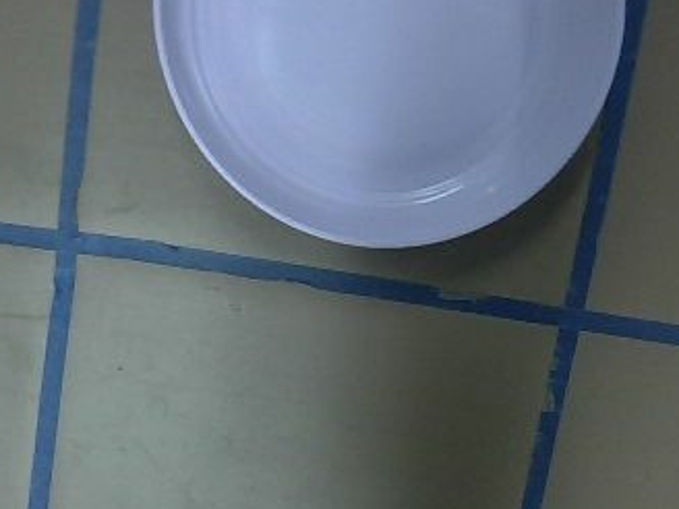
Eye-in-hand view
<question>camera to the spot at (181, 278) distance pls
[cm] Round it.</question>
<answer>The distance between the lens and the spot at (181, 278) is 45 cm.</answer>
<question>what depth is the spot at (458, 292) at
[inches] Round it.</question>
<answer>The camera is separated from the spot at (458, 292) by 18 in.</answer>
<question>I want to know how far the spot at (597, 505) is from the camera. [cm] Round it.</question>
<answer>Along the camera's viewing axis, the spot at (597, 505) is 48 cm out.</answer>
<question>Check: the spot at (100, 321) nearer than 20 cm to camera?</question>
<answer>No</answer>
